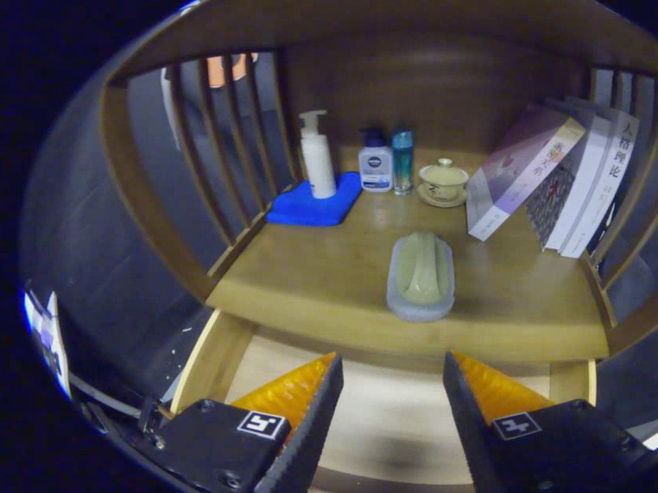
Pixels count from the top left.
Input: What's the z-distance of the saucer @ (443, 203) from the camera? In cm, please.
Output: 37.9
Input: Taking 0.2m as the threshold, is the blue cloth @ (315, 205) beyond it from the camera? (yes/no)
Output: yes
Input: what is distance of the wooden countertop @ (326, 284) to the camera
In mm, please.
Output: 313
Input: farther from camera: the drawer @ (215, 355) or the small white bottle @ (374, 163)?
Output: small white bottle
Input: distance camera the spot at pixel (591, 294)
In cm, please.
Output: 19.0
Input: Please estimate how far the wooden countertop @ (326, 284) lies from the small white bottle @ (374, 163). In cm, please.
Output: 25.4
